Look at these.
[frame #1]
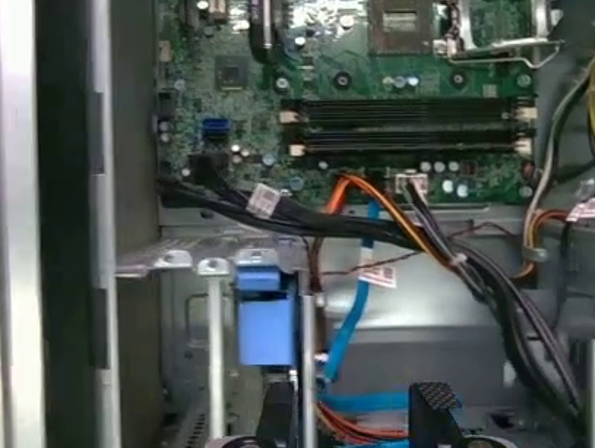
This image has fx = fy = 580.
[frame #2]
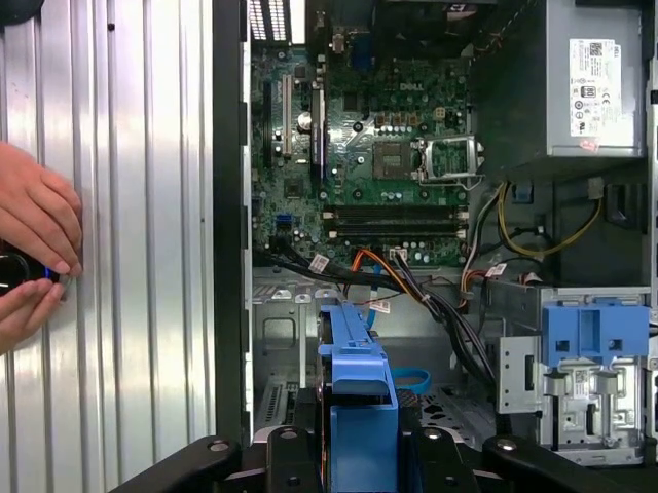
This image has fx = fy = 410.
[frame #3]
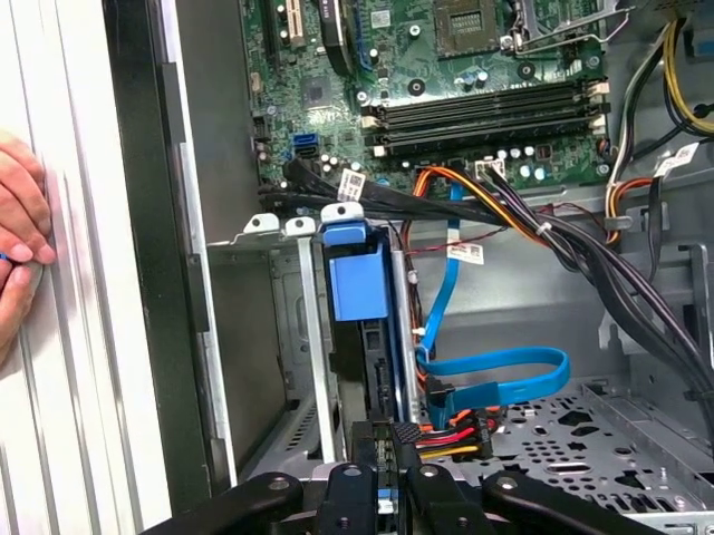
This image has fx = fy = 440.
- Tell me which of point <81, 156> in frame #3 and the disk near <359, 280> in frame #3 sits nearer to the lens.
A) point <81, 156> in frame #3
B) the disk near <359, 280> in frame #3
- B) the disk near <359, 280> in frame #3
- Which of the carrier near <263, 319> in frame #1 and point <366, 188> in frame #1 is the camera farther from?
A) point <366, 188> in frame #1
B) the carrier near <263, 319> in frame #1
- A) point <366, 188> in frame #1
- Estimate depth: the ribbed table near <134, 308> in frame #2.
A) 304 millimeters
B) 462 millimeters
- B) 462 millimeters
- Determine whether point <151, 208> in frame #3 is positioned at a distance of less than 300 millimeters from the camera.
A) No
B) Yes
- B) Yes
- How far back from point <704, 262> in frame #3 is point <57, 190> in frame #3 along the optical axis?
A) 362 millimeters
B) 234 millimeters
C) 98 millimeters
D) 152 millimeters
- D) 152 millimeters
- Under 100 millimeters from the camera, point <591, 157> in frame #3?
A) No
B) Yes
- A) No
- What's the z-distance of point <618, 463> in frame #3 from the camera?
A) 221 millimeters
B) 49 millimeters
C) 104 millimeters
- A) 221 millimeters
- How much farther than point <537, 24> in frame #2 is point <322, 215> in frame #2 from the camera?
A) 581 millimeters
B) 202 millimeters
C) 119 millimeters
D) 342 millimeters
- C) 119 millimeters
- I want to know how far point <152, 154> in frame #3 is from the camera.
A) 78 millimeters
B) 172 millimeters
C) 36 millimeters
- B) 172 millimeters
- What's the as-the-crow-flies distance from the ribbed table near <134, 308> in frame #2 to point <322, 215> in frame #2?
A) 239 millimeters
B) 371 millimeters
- A) 239 millimeters
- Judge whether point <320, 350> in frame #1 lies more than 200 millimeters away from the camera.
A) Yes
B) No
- A) Yes
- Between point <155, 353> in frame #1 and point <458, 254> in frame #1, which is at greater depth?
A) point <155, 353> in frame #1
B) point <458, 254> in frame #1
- A) point <155, 353> in frame #1
